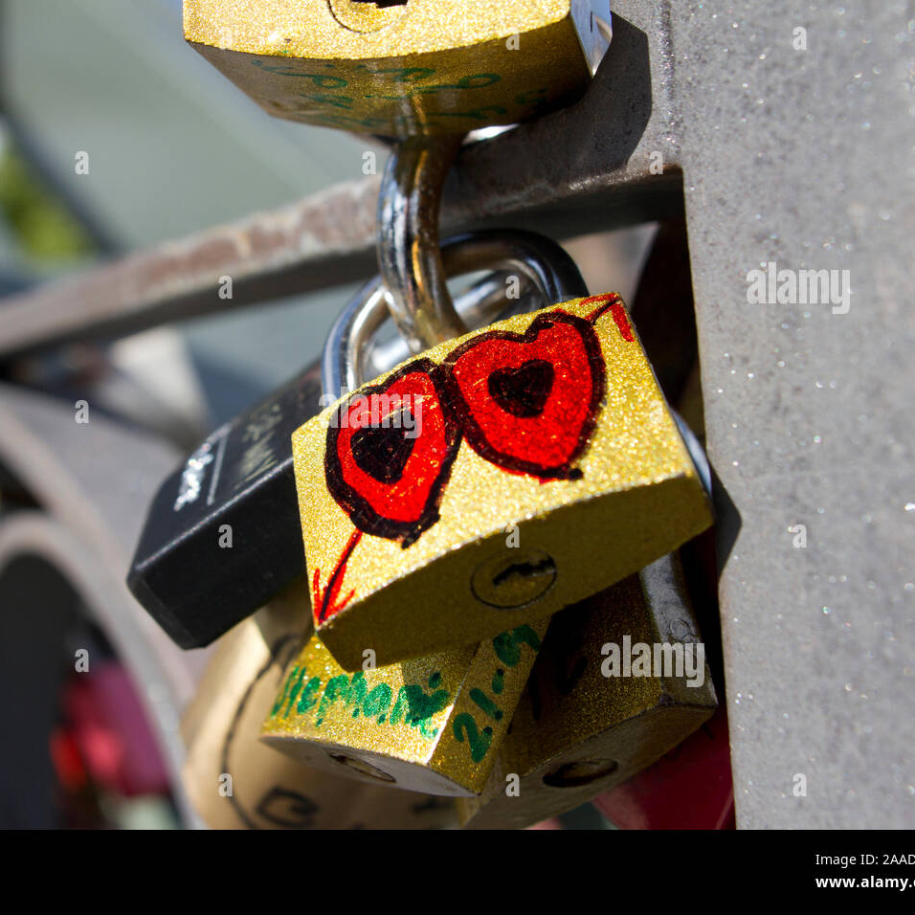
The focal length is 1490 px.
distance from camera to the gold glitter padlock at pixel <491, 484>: 5.3 in
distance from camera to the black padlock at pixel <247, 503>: 6.3 in
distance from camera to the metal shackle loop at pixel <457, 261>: 6.6 in
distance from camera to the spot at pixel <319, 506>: 5.8 in
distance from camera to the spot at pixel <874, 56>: 4.9 in
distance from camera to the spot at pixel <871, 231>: 5.0 in
